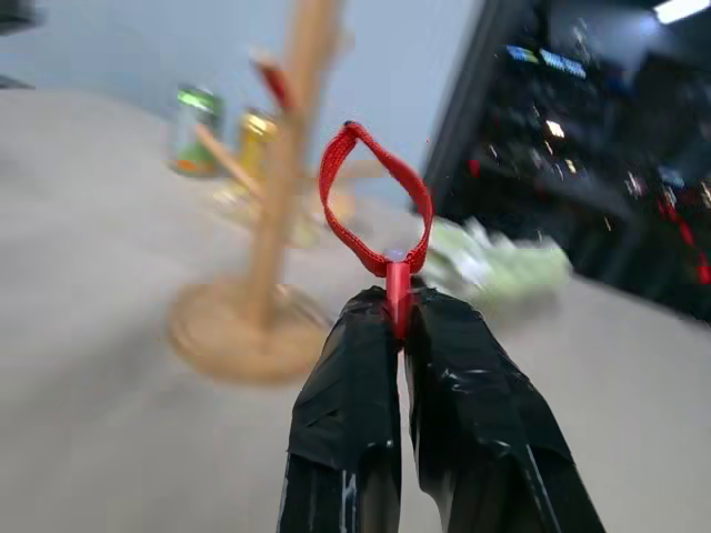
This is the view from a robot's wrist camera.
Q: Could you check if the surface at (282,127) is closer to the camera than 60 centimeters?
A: Yep.
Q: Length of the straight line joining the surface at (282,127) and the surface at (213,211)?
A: It's about 27.0 centimeters.
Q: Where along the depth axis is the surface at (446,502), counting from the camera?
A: It's about 6.5 centimeters away.
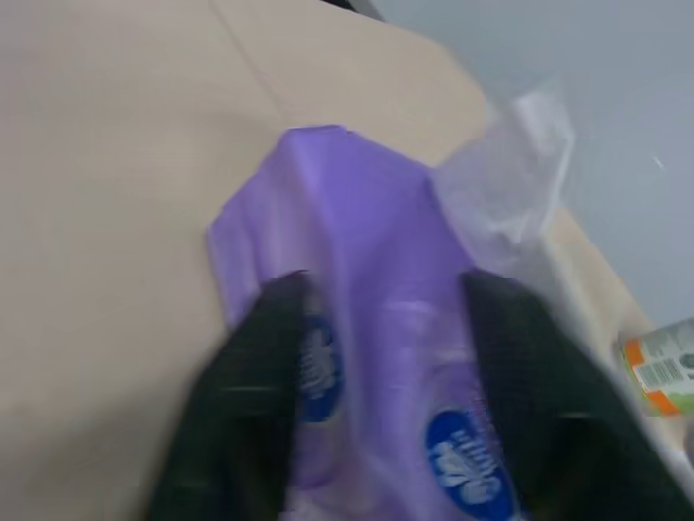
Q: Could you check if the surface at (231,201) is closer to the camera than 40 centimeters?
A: Yep.
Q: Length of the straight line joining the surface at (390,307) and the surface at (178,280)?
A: It's about 7.4 centimeters.
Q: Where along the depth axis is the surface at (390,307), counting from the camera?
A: It's about 10.6 centimeters away.
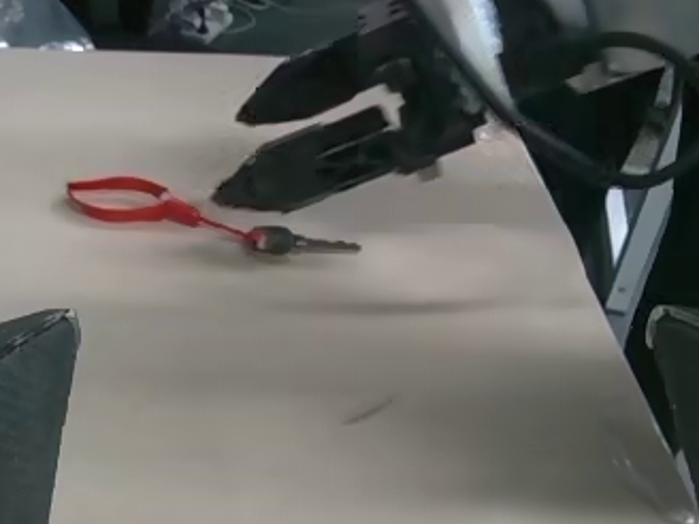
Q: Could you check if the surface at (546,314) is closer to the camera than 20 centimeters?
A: Nope.
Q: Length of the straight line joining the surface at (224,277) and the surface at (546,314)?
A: It's about 13.5 centimeters.
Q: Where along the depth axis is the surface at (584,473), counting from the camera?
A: It's about 28.4 centimeters away.
